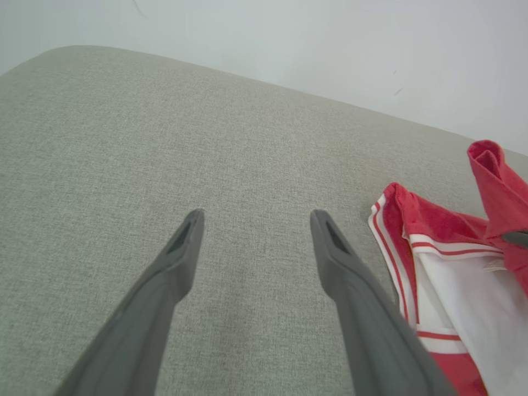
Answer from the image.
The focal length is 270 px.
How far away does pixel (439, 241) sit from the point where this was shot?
21.9 centimetres

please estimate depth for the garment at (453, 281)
19.8 centimetres

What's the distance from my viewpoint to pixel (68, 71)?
30.5 centimetres

